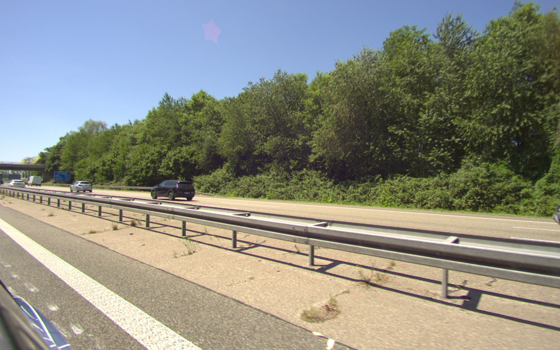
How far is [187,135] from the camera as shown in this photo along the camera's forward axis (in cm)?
5261

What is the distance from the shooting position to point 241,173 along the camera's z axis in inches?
1703

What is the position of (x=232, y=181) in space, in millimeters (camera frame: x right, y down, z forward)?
(-6848, 850, 42253)

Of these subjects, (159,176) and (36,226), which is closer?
(36,226)

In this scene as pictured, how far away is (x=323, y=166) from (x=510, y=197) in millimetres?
18156

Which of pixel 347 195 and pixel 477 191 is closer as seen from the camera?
pixel 477 191

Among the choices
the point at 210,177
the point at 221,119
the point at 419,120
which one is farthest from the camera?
the point at 221,119

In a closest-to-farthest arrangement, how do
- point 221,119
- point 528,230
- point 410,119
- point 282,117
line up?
point 528,230
point 410,119
point 282,117
point 221,119

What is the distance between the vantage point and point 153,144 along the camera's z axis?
57157mm

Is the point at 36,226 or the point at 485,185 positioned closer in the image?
the point at 36,226

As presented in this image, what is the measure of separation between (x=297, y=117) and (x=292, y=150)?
4115 millimetres

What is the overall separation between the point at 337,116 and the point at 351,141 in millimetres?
2952

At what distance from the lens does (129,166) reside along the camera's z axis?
192 ft

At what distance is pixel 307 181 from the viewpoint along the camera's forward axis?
33.8 meters

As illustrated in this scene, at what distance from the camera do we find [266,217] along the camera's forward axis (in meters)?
12.5

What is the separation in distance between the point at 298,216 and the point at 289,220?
1461mm

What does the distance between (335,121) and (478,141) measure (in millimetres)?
12584

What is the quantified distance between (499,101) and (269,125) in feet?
80.9

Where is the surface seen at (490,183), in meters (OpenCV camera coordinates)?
(15.38, 0.58, 21.95)

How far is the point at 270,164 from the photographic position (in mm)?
41158

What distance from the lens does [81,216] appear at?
11396mm

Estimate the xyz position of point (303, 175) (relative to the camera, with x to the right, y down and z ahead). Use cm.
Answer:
(287, 6, 3590)

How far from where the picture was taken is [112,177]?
6786 cm
